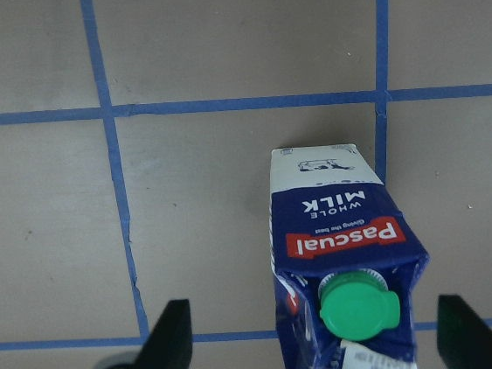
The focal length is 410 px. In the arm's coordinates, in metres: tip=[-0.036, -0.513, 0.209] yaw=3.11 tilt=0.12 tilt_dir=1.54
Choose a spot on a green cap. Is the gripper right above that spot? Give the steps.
Green cap: pixel (358, 305)
Spot straight below the gripper: (306, 267)
Gap right in the picture ~ 0.022 m
Gap up in the picture ~ -0.013 m
Picture right, in the arm's axes = (cos(yaw), sin(yaw)) = (cos(3.11), sin(3.11)) = (-1.000, 0.032)
Picture up, in the arm's axes = (-sin(yaw), cos(yaw)) = (-0.032, -1.000)
Move = gap right * picture right + gap up * picture up = 0.022 * (-1.000, 0.032) + (-0.013) * (-0.032, -1.000) = (-0.022, 0.014) m
New position = tip + move = (-0.036, -0.513) + (-0.022, 0.014) = (-0.058, -0.499) m
Length of the move = sqrt((-0.022)**2 + 0.014**2) = 0.026 m
Lined up (within 0.02 m)? 0.026 >= 0.02, so no
